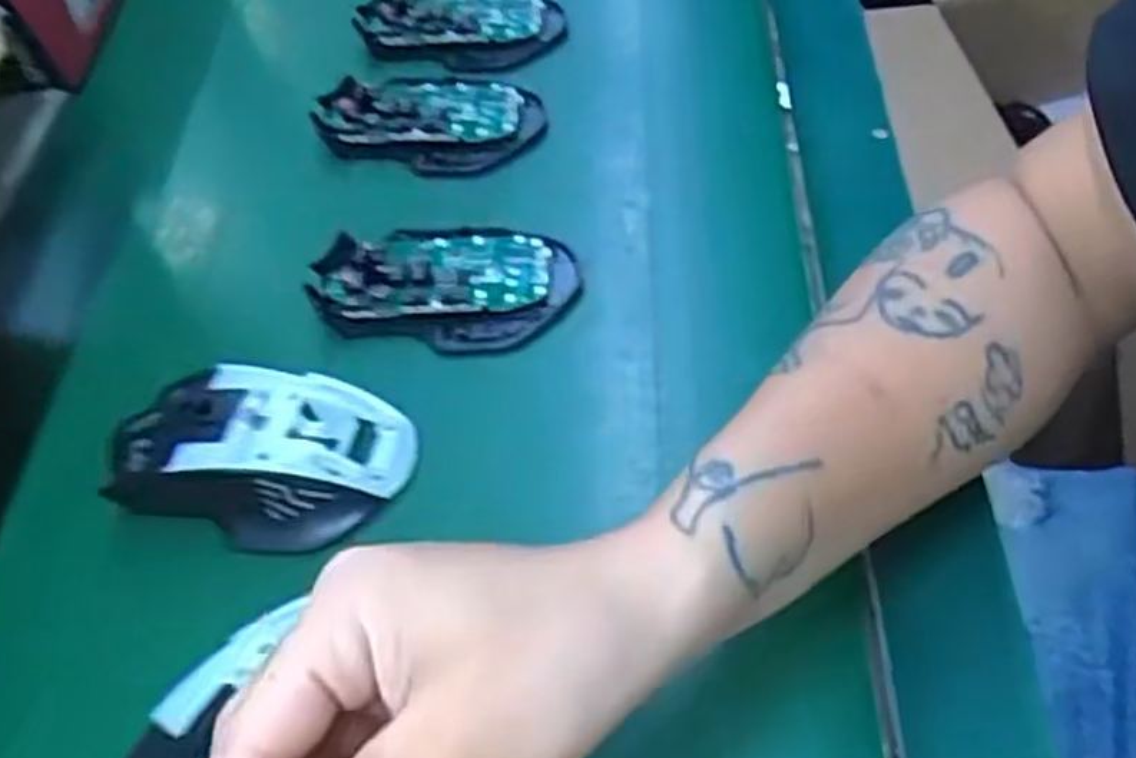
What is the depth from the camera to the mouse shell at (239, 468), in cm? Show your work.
Edges: (125, 418), (388, 505)
Physical size across the line of sight ≈ 10.7 cm
Apparent size = √((388 − 125)² + (505 − 418)²) = 277 px
Focal length ≈ 1000 px
Depth = focal length × physical size / apparent size = 1000 × 10.7 / 277 = 38.6 cm
